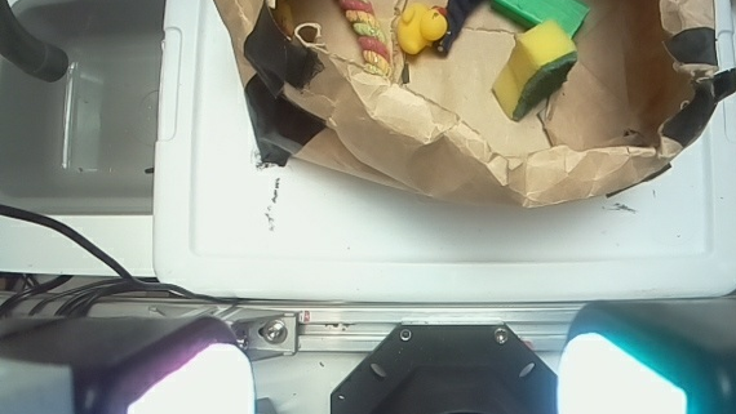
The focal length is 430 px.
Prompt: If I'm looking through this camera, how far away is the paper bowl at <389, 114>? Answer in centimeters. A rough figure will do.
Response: 17 centimeters.

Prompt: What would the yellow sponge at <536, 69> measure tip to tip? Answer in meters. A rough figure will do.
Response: 0.06 meters.

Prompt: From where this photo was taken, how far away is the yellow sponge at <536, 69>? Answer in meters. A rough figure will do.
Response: 0.24 meters.

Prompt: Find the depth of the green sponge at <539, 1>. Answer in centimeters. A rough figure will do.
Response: 28 centimeters.

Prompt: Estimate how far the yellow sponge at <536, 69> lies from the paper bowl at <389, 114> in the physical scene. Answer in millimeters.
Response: 116 millimeters.

